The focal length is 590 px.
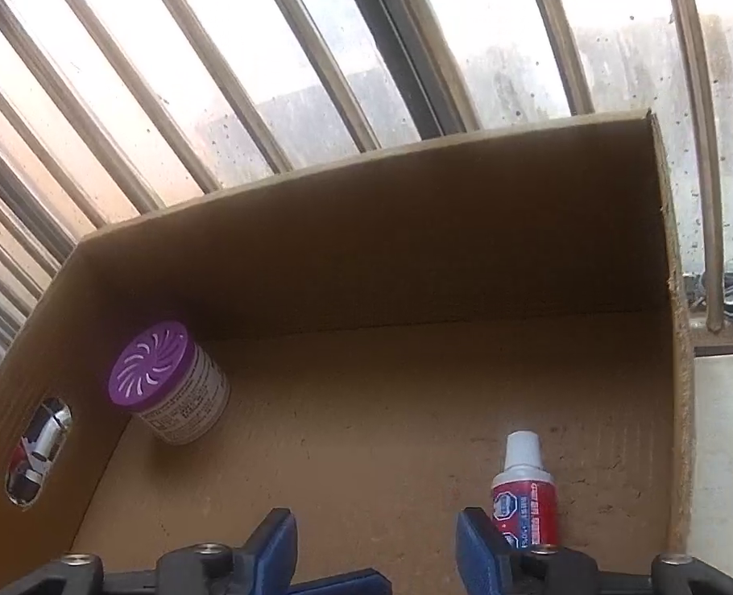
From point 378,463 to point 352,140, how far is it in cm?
45.5

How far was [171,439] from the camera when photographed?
0.36m

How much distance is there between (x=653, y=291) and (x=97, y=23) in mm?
648

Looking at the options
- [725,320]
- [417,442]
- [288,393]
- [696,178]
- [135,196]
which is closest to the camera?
[417,442]

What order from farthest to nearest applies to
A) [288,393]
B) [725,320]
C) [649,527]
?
1. [725,320]
2. [288,393]
3. [649,527]

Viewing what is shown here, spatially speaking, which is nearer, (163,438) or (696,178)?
(163,438)

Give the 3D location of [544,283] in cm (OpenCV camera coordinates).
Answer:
(9.0, -0.8, 29.6)

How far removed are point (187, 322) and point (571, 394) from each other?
0.875 feet

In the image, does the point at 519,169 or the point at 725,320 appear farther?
the point at 725,320

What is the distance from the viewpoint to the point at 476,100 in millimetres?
602

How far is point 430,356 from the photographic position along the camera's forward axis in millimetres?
326

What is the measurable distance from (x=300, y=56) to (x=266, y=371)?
1.282 ft

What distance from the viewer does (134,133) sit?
0.74m

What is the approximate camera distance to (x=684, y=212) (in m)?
0.62

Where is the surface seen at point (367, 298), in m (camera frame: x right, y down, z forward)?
(0.001, 0.000, 0.342)

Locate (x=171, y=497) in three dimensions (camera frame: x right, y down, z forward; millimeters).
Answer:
(-119, 118, 335)

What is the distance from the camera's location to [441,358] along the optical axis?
321 mm

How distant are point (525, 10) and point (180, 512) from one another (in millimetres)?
519

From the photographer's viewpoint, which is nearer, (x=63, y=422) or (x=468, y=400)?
(x=468, y=400)

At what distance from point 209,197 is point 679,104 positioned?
464 mm

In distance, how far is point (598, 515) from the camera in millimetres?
225

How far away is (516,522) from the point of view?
210 millimetres

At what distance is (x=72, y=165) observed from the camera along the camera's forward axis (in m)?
0.81
